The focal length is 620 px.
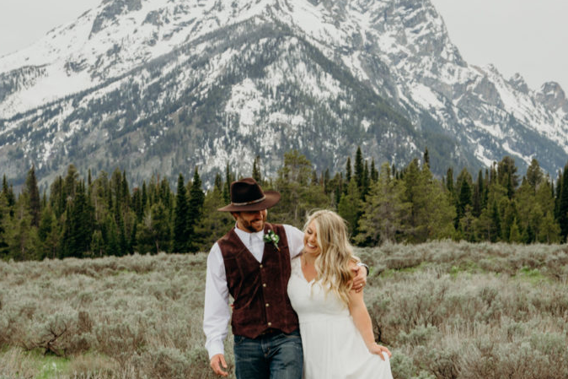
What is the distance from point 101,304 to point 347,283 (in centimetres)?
1064

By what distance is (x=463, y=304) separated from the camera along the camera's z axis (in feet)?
34.8

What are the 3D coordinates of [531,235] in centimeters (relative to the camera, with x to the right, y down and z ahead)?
(2024, 381, 5015)

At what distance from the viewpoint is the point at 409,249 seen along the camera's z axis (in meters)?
24.0

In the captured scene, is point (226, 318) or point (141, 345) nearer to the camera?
point (226, 318)

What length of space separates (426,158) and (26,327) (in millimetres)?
68572

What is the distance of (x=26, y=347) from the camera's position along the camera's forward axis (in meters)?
10.5

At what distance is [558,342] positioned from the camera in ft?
22.6

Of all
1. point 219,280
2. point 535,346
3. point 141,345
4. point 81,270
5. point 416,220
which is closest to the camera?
point 219,280

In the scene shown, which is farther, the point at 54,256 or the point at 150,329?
the point at 54,256

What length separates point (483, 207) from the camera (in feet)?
219

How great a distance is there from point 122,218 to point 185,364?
68.3m

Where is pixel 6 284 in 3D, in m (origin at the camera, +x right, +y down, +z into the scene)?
(-8.24, 2.85, 18.71)

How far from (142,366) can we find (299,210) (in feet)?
171

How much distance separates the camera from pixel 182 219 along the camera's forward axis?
59.9m

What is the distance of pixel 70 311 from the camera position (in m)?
12.0

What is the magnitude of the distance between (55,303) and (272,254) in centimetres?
1081

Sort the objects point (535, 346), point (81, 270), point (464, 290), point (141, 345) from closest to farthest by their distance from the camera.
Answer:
point (535, 346), point (141, 345), point (464, 290), point (81, 270)

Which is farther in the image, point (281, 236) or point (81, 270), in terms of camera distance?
point (81, 270)

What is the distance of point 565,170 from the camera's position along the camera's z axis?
2330 inches

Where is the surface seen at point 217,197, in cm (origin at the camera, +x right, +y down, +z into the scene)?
(-631, 78, 5949)

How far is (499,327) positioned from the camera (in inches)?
347

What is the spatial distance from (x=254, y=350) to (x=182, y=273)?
18.7 m
